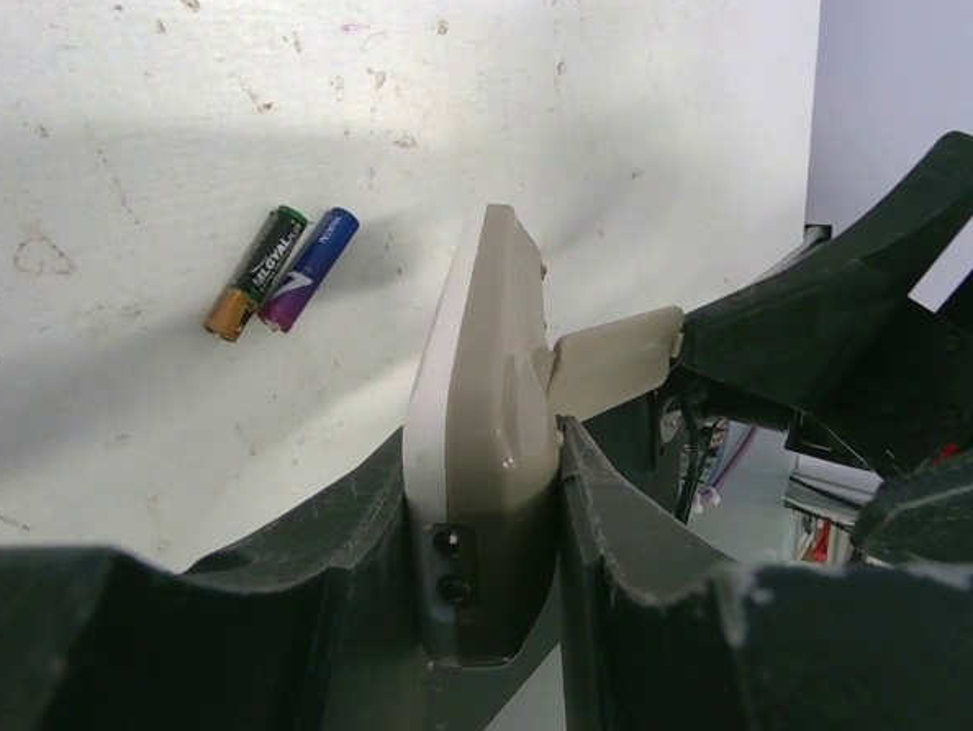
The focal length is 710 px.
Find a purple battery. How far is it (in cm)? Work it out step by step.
Position in the image: (336, 227)
Endpoints: (270, 326), (348, 211)
Apparent span = √((348 − 270)² + (326 − 211)²) = 139 px
True span ≈ 4.4 cm
Distance = focal length × true span / apparent span = 710 × 4.4 / 139 = 22.5 cm
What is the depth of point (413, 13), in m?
0.243
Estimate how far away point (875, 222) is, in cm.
21.6
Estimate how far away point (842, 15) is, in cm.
65.7
